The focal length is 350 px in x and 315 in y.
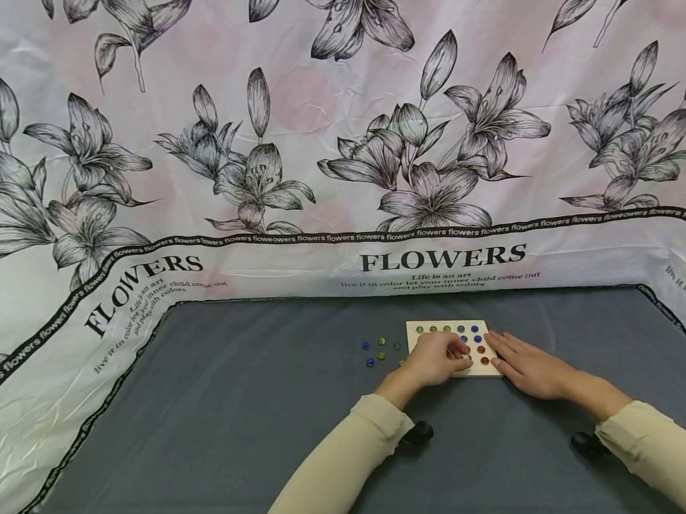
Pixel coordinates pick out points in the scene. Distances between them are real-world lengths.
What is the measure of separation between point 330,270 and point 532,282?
40.1 cm

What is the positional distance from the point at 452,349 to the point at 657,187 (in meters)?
0.46

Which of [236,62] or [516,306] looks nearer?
[236,62]

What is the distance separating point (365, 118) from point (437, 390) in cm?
48.4

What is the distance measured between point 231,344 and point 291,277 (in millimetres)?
188

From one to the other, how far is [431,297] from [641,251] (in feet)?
1.34

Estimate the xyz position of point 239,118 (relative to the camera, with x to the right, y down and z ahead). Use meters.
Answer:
(-0.153, -0.228, 0.521)

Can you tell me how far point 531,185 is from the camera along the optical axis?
0.55 metres

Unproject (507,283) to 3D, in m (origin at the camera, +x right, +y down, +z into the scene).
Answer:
(0.325, 0.059, 0.676)

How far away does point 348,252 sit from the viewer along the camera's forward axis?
642 millimetres

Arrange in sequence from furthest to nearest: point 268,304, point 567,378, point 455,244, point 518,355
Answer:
point 268,304 > point 455,244 > point 518,355 > point 567,378

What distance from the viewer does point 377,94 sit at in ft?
1.61

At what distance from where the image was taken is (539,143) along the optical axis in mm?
514

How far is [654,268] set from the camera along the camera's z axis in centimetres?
66.4

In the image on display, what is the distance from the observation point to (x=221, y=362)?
2.152 ft

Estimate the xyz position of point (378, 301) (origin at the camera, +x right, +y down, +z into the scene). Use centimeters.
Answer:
(7.8, 10.9, 75.2)

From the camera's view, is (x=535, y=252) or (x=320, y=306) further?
(x=320, y=306)

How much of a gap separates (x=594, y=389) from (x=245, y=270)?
608mm

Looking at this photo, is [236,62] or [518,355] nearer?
[236,62]

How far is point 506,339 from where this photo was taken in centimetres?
60.8

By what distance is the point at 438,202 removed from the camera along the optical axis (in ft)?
1.89

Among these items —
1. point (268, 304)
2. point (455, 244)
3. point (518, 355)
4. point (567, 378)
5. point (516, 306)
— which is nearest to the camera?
point (567, 378)

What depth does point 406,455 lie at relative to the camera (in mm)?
485
